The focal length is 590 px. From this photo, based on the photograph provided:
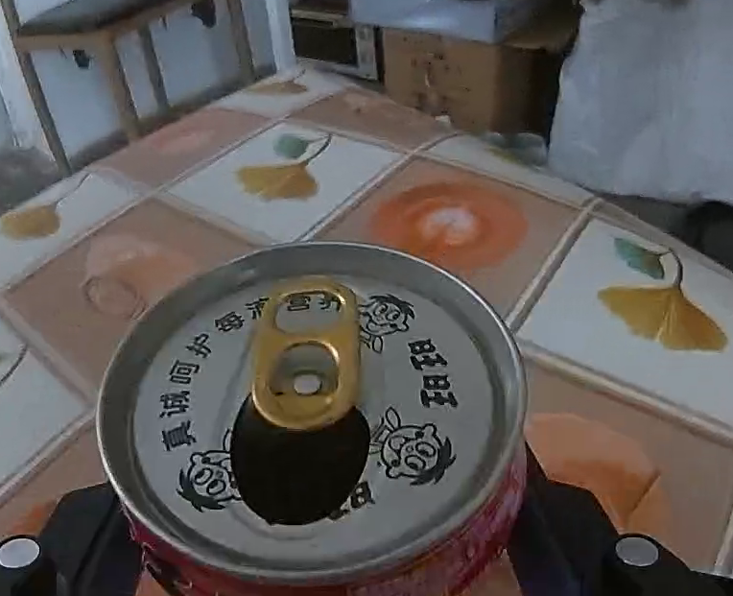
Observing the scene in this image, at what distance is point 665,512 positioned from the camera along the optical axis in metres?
0.15

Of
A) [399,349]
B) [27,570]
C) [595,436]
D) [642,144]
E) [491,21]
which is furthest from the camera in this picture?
[642,144]

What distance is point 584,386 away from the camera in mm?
184

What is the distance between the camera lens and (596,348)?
0.20m

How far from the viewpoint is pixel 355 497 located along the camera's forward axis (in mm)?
73

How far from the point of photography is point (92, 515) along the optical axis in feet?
0.27

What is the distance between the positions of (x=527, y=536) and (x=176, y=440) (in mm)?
56

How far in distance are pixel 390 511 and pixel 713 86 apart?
1.18m

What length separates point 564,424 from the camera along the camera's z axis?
0.571ft

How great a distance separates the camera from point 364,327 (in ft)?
0.31

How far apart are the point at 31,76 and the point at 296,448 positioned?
1295mm

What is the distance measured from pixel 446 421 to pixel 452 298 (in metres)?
0.02

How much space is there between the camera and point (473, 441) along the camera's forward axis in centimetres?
7.7

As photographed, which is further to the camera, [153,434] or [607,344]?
[607,344]

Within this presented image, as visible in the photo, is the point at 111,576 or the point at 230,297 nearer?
the point at 111,576

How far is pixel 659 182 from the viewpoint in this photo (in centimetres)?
106.5

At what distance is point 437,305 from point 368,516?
0.04 metres

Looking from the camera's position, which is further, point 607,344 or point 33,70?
point 33,70

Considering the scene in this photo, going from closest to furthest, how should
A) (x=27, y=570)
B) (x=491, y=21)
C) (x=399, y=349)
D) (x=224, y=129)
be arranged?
1. (x=27, y=570)
2. (x=399, y=349)
3. (x=224, y=129)
4. (x=491, y=21)

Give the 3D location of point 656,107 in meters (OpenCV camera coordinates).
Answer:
(0.563, -0.362, 0.999)

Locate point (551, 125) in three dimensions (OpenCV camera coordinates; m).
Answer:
(0.365, -0.336, 1.085)

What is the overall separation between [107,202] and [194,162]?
5.5 centimetres

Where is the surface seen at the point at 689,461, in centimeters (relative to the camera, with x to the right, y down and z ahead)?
(10.0, 5.0, 15.8)
